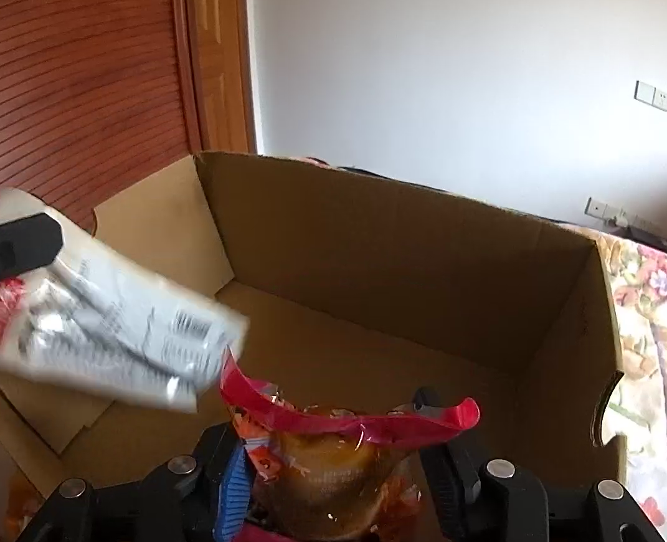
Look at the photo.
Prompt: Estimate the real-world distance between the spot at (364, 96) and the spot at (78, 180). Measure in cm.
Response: 139.9 cm

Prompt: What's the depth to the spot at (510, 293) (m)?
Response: 0.227 m

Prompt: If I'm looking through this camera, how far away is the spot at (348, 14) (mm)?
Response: 1496 mm

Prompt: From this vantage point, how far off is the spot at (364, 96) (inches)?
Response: 67.7 in

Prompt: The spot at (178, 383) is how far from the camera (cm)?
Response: 17.6 cm

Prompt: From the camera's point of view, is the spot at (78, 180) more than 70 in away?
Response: no

